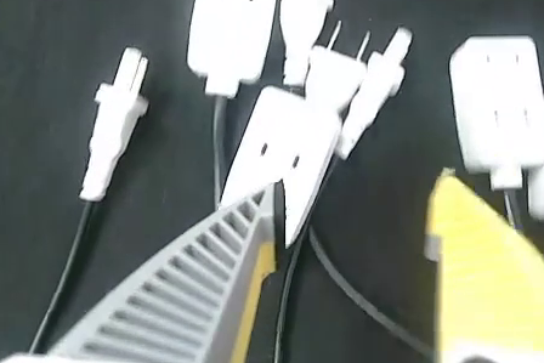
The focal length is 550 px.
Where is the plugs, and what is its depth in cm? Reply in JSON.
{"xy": [332, 74], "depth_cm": 21.0}
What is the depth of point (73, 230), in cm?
20.0
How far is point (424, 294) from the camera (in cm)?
20.7
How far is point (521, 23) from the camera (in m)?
0.24
